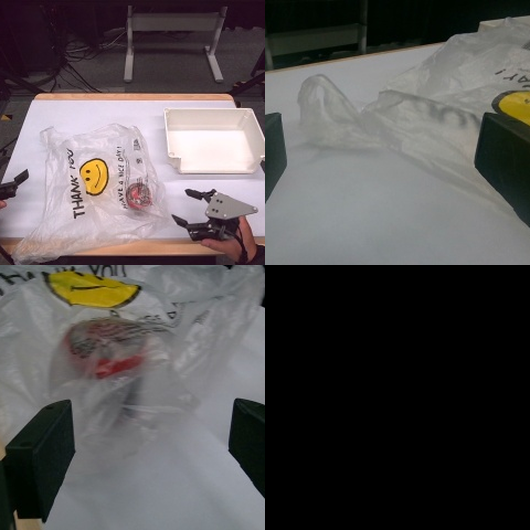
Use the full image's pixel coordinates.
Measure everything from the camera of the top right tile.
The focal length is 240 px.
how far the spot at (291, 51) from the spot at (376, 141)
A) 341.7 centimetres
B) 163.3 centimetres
B) 163.3 centimetres
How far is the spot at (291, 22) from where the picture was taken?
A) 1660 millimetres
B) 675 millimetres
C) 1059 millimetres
A) 1660 millimetres
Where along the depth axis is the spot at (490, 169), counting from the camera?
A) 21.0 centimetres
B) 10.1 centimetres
B) 10.1 centimetres
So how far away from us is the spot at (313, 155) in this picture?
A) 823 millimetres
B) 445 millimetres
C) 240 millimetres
C) 240 millimetres
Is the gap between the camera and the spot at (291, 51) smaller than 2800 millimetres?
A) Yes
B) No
A) Yes
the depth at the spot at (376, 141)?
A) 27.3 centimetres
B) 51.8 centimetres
A) 27.3 centimetres
